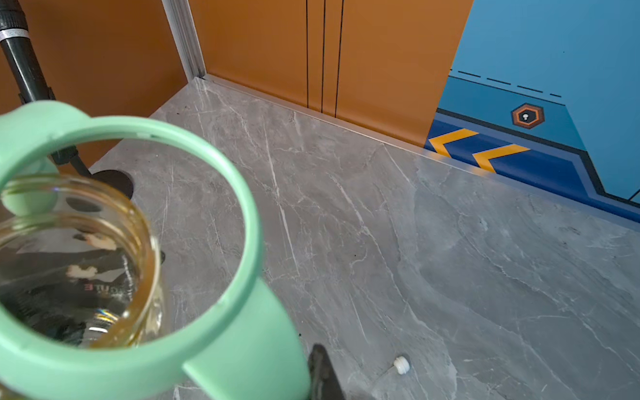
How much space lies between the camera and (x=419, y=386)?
440 mm

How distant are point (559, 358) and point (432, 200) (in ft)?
0.84

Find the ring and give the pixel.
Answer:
[111,380]

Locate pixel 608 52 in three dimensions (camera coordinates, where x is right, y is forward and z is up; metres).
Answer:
(0.381, 0.471, 0.185)

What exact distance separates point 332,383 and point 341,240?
18.88 inches

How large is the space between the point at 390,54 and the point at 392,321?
42.6 centimetres

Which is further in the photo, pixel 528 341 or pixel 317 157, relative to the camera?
pixel 317 157

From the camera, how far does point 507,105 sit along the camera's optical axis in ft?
1.90

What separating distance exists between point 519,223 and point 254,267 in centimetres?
61.4

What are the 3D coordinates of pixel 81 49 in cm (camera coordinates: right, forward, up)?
(-46.4, 56.6, 27.2)

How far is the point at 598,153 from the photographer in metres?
0.57

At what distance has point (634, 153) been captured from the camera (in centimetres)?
54.8

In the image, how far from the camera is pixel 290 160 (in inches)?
25.62

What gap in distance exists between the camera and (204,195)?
1.961 feet

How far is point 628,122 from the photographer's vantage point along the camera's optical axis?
1.713 feet

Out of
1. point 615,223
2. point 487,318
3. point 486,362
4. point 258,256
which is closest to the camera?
point 258,256

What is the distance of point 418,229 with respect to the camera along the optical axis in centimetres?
57.0

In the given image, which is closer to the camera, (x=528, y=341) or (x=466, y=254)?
(x=528, y=341)
